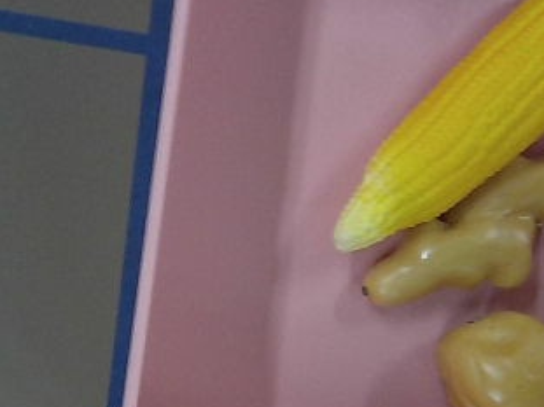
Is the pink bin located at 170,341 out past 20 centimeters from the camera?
yes
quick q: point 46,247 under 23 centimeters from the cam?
no
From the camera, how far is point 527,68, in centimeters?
36 centimeters
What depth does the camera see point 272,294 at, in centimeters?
38 centimeters
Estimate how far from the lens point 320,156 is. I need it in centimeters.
39 centimeters
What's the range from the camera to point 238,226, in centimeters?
38 centimeters
